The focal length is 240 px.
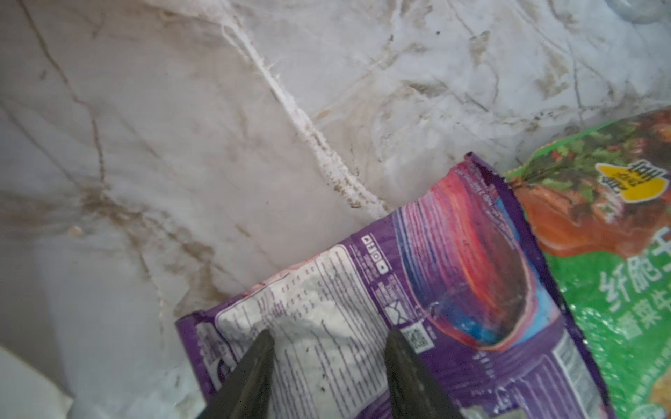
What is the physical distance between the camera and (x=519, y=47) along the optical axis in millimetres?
140

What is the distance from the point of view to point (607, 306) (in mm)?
93

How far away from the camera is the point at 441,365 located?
87mm

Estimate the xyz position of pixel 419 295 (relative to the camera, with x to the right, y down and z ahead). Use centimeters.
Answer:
(3.5, 3.2, 9.2)

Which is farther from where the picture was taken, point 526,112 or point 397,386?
point 526,112

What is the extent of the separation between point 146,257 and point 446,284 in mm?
126

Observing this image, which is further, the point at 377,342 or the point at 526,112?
the point at 526,112

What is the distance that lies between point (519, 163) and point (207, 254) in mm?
172

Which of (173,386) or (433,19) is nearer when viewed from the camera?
(173,386)

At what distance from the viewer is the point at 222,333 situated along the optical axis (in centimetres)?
9.4

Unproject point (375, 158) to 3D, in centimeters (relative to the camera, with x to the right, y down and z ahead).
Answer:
(2.3, -2.4, 12.1)

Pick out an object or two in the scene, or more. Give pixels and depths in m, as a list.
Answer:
- worktop (182, 145): 0.107 m

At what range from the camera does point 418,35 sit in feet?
0.427

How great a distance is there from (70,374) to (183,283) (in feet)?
0.171

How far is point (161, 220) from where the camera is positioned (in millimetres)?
104

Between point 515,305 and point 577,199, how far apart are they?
5.9 cm

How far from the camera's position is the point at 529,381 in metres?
0.087

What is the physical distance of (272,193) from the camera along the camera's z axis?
0.367 ft
